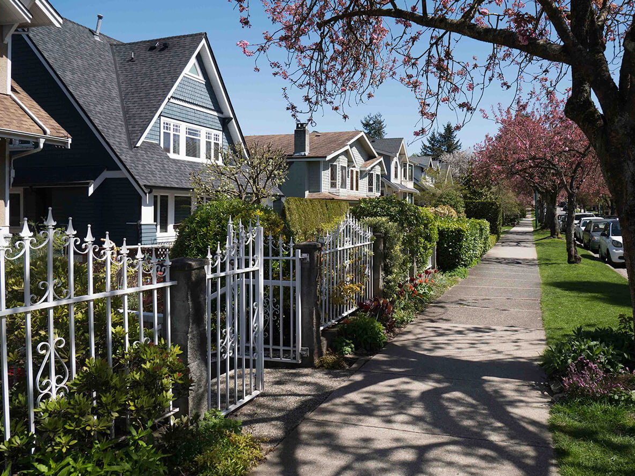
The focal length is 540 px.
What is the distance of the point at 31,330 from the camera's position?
3642 millimetres

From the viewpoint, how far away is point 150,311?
5866mm

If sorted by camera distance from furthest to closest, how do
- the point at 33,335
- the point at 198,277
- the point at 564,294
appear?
1. the point at 564,294
2. the point at 198,277
3. the point at 33,335

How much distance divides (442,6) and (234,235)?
16.8ft

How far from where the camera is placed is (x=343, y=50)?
9.99 metres

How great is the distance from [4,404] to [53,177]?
60.5 ft

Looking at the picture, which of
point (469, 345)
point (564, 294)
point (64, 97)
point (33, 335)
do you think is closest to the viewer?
point (33, 335)

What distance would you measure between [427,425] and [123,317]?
304 centimetres

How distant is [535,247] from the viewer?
96.9ft

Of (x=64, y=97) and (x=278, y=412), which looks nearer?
(x=278, y=412)

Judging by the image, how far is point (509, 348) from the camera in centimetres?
817

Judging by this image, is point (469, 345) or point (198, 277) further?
point (469, 345)

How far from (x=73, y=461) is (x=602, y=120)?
6.93 m

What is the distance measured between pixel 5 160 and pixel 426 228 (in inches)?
394

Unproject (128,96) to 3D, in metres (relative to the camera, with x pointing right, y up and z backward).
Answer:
(-7.60, 5.70, -21.71)

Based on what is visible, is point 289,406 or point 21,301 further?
point 289,406

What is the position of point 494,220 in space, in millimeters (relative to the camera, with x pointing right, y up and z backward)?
(12053, 1221, -36725)

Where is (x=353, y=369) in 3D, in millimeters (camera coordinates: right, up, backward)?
(476, -1719, -7063)

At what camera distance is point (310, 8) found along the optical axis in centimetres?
905

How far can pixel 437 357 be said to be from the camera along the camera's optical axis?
765cm

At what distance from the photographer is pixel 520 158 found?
2416 centimetres

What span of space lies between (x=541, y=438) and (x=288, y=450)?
7.54ft

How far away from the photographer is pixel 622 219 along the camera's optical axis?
262 inches
